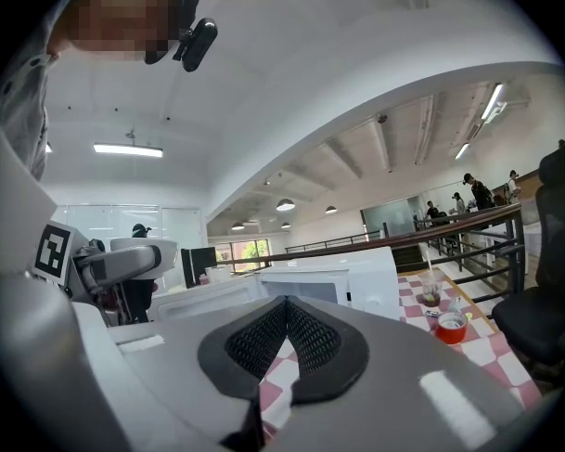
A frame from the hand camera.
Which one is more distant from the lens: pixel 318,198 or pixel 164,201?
pixel 318,198
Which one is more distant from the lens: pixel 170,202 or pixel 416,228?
pixel 416,228
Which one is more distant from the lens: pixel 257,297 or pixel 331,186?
pixel 331,186
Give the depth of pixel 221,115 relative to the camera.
2.32 metres
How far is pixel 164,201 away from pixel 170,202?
0.14 metres
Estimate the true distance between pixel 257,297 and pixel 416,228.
6.73 metres
